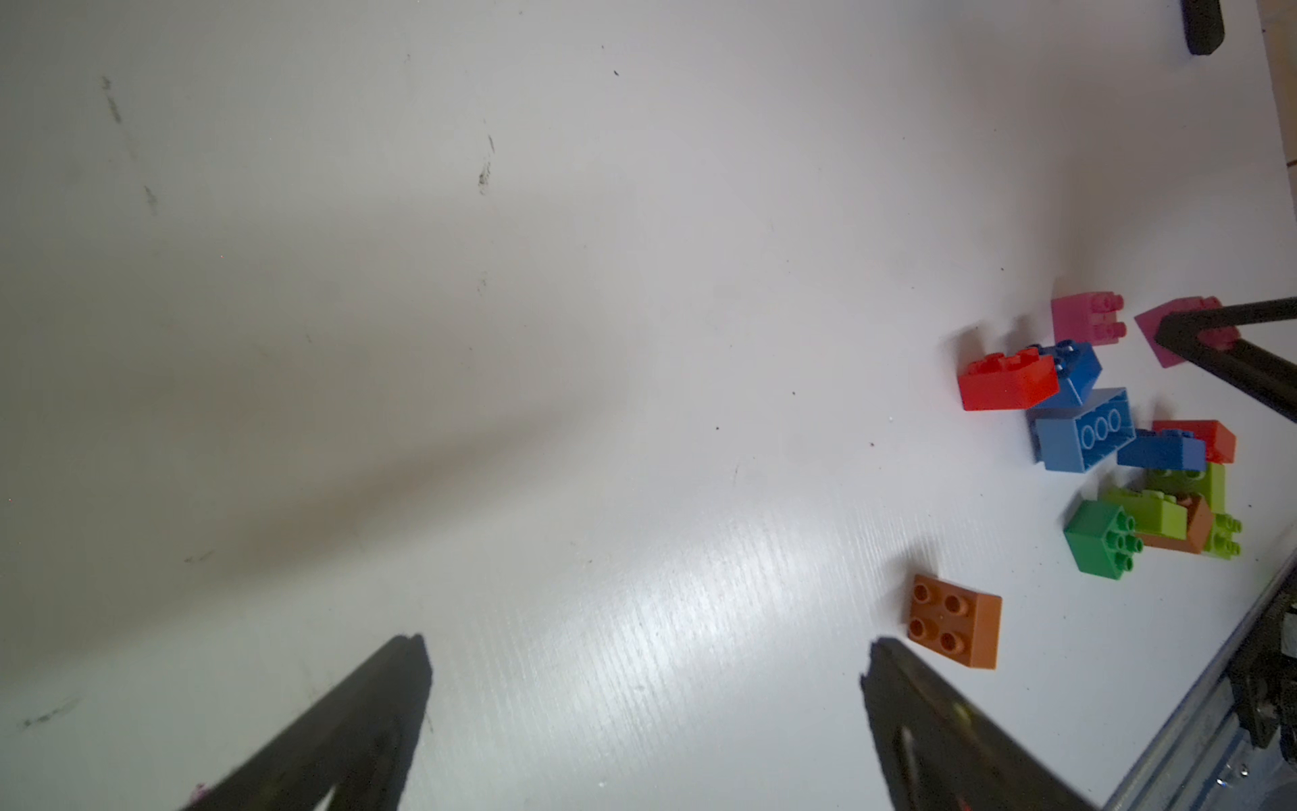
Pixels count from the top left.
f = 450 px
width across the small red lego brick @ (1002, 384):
0.027 metres
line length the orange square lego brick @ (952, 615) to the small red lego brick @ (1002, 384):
0.114 metres
